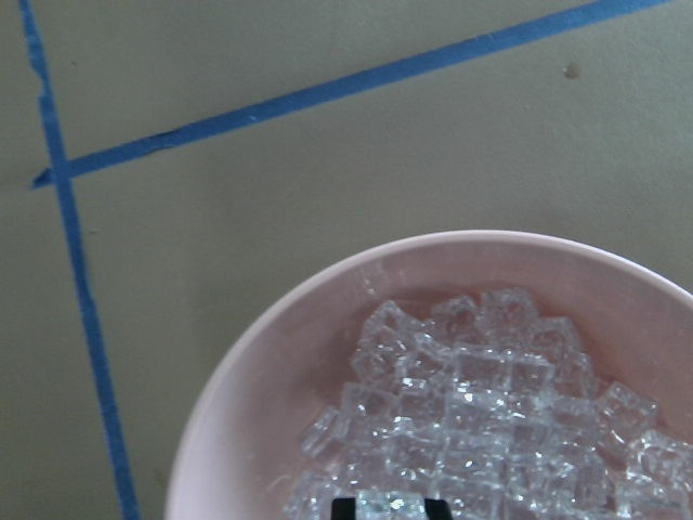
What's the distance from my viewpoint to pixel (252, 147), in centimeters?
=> Its depth is about 26.6 centimeters.
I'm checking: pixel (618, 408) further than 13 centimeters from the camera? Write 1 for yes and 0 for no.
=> 1
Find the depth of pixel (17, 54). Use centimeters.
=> It's roughly 28.6 centimeters from the lens.
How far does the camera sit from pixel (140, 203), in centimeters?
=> 27.3 centimeters, roughly.
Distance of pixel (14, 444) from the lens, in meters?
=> 0.277 meters or so.
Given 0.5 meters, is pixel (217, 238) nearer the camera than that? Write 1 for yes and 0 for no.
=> 1
